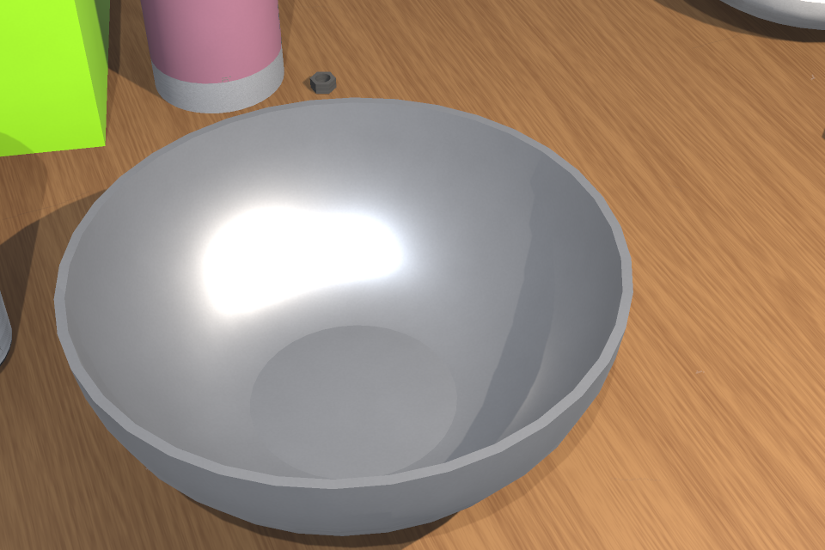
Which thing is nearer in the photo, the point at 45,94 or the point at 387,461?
the point at 387,461

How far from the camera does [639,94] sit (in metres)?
0.557

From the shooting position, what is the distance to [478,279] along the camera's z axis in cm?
44.8

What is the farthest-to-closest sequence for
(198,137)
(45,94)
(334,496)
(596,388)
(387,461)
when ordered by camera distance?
(45,94)
(198,137)
(387,461)
(596,388)
(334,496)

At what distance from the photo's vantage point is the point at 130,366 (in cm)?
40.6

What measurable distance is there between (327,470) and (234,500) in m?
0.070

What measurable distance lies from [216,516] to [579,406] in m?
0.120

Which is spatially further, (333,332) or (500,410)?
(333,332)

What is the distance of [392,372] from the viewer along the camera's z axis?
0.434 metres

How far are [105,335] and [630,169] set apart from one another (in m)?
0.223

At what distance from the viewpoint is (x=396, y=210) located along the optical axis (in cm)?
46.0

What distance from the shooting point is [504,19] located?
1.978ft

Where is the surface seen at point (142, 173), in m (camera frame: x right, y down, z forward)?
(-0.087, -0.033, 0.421)

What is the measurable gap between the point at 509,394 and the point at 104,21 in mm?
280

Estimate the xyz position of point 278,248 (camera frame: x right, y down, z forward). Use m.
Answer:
(-0.046, -0.009, 0.457)

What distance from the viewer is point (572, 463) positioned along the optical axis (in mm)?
410

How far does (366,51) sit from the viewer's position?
1.919 ft

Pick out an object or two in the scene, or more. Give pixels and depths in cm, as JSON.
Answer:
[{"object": "bowl", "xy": [345, 311], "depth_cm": 45.4}]
